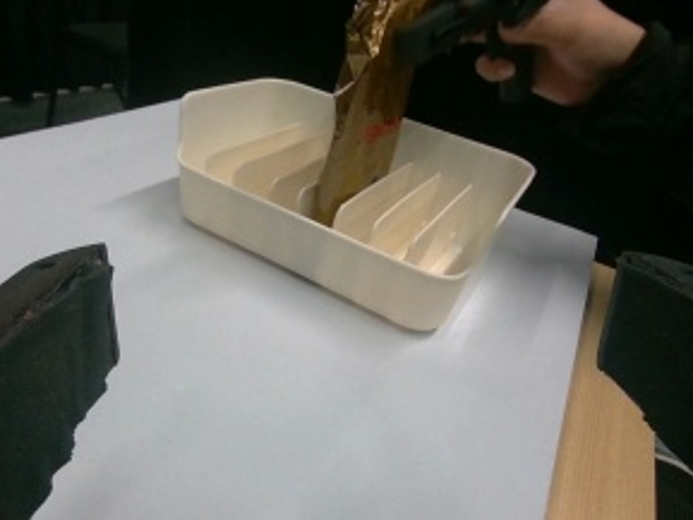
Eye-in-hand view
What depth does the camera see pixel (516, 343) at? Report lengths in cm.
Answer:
35 cm
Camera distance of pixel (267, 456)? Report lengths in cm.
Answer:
24 cm
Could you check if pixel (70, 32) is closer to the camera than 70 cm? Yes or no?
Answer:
no
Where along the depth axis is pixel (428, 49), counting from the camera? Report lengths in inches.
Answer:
12 in
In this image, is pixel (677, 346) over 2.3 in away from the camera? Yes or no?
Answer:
yes
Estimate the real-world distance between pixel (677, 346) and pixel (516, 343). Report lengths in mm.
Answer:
287 mm
